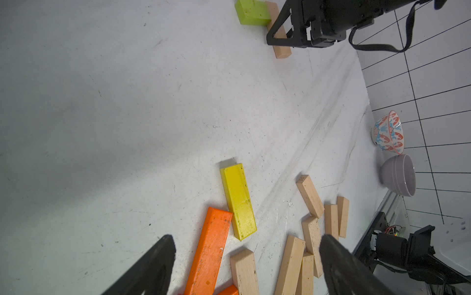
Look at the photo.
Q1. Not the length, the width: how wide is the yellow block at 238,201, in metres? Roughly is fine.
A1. about 0.03 metres

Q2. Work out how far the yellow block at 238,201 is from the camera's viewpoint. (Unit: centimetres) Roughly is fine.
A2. about 21 centimetres

